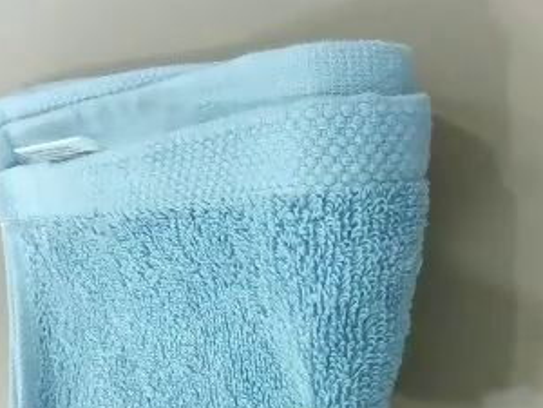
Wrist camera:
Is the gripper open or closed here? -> No gripper is visible in this photo, so I can't tell.
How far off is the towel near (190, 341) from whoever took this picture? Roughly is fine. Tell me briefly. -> The depth is 0.18 meters.
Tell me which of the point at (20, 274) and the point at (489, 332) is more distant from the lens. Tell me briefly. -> The point at (20, 274) is the more distant one.
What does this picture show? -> A folded light blue terry towel with a textured woven border and a small white tag, against a plain greyish-beige background.
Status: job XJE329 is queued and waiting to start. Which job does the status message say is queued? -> Job XJE329
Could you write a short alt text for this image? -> Close-up of a folded light blue towel against a plain beige-grey backdrop.
